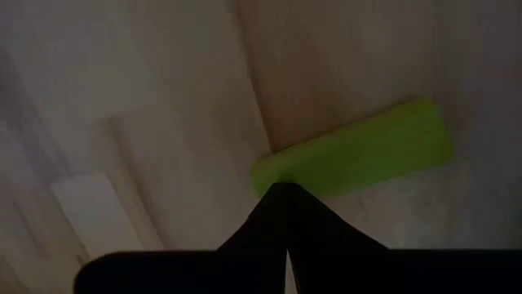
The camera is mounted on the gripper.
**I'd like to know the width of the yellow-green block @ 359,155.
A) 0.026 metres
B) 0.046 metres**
A

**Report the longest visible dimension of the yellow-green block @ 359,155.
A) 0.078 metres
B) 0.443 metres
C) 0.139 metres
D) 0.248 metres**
A

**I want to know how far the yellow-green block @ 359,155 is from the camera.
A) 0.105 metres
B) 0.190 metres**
A

